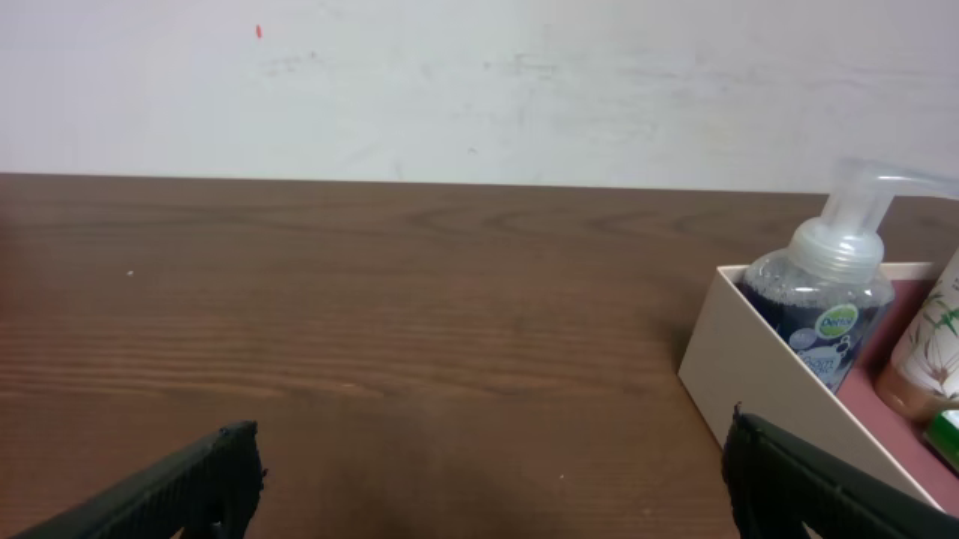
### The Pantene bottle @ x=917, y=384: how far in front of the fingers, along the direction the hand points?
roughly 17.2 cm

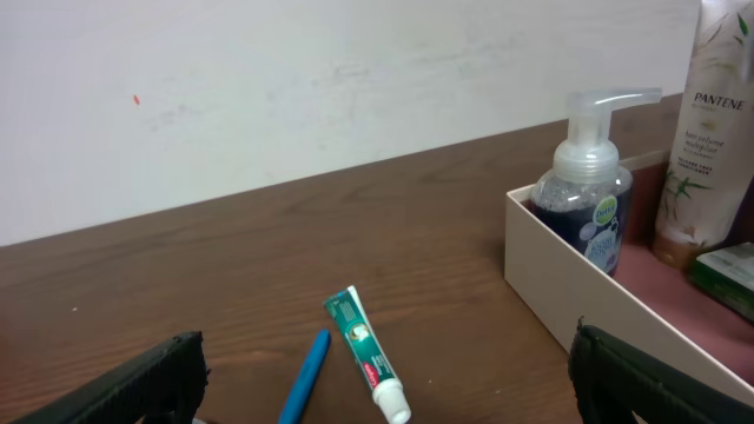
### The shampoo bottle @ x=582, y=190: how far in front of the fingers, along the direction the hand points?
roughly 17.4 cm

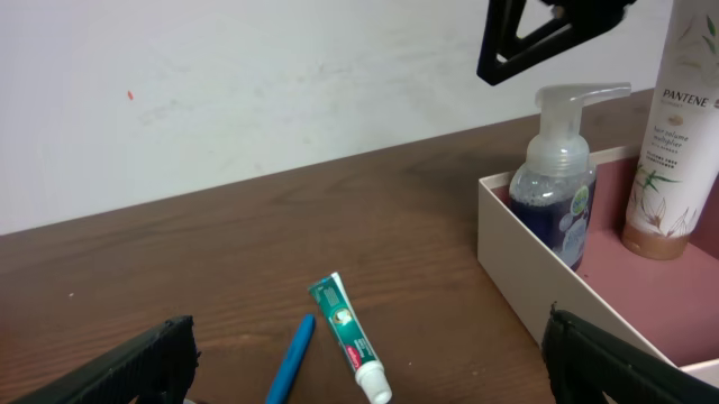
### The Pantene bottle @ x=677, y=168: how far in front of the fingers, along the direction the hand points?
roughly 19.2 cm

